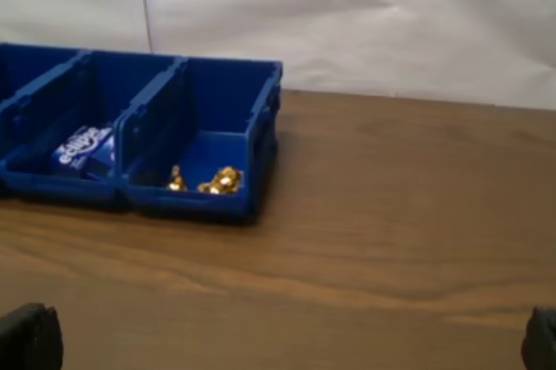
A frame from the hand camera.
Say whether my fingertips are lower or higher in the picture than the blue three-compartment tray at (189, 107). Lower
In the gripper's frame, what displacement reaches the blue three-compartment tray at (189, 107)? Left by 11.2 centimetres, down by 11.3 centimetres and forward by 37.4 centimetres
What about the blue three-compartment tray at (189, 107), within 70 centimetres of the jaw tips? Yes
